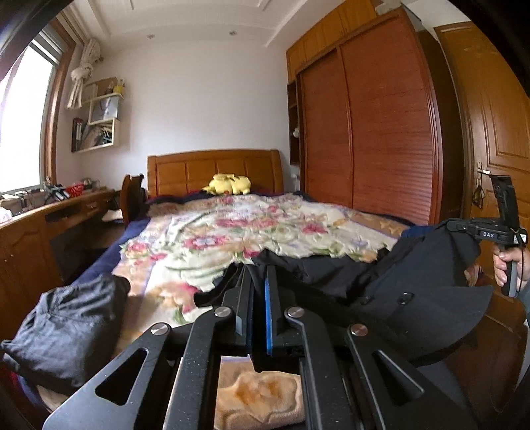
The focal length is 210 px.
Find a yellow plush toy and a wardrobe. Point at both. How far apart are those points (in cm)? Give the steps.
Yellow plush toy: at (223, 184), depth ≈ 185.2 cm
Wardrobe: at (380, 147), depth ≈ 106.3 cm
Difference in the image plane ≈ 109.3 cm
Depth difference = 185.2 - 106.3 = 78.9 cm
Straight-line distance = √(difference in the image plane² + depth difference²) = √(109.3² + 78.9²) = 134.8 cm
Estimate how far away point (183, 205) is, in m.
1.632
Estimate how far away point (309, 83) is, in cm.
162.4
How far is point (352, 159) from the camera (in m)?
1.333
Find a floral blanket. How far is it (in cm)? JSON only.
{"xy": [186, 245], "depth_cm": 83.8}
